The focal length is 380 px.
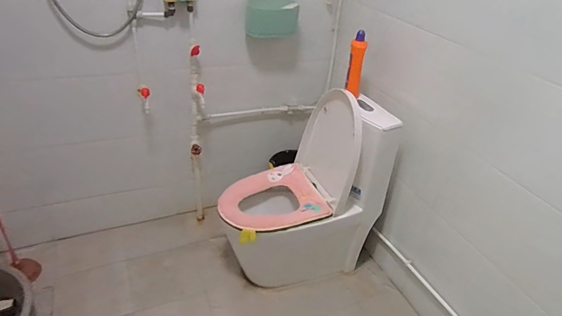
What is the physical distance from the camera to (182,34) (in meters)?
1.471

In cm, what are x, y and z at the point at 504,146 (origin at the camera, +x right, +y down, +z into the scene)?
(74.2, -3.7, 126.7)

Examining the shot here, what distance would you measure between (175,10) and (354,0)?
75.2 centimetres

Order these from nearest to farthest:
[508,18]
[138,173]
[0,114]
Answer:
[508,18] → [0,114] → [138,173]

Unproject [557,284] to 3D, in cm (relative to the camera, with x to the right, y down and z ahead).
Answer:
(79.8, 36.4, 110.2)

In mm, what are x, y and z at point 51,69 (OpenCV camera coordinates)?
(-810, -312, 1345)

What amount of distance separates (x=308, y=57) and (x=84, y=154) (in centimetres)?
105.1

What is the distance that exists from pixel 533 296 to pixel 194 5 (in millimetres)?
1497

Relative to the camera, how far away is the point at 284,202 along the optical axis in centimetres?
164.3

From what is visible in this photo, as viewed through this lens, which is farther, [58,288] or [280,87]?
[280,87]

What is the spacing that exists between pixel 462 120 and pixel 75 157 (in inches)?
60.22

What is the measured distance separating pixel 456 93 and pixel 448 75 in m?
0.070

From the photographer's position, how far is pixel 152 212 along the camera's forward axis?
6.030ft

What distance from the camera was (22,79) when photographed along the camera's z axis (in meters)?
1.321

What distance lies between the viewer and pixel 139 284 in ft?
5.071

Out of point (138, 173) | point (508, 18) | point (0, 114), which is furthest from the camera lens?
point (138, 173)

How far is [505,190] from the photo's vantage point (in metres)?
1.276

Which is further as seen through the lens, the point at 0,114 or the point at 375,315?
the point at 375,315

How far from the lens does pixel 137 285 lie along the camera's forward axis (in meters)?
1.541

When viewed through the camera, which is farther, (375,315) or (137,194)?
(137,194)

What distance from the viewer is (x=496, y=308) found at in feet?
4.150

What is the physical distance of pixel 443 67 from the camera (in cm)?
138.5

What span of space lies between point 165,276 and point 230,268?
271 millimetres
